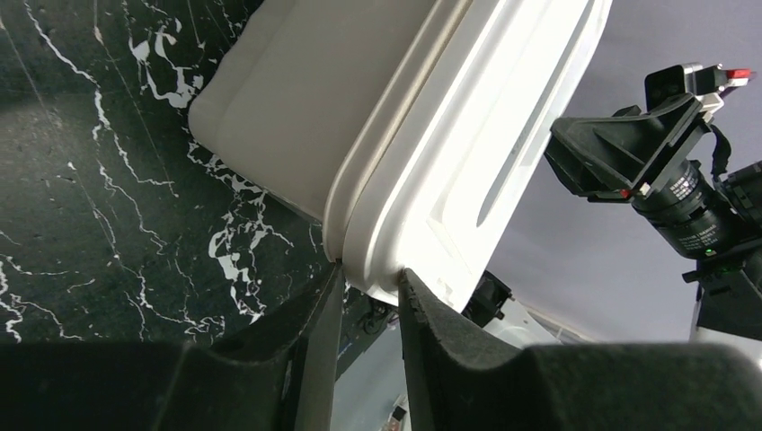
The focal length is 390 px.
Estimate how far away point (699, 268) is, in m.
0.361
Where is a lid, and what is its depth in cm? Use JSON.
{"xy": [438, 168], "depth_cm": 13.7}
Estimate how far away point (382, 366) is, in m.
0.705
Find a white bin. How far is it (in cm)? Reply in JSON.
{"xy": [379, 105], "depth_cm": 13.8}
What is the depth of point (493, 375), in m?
0.043
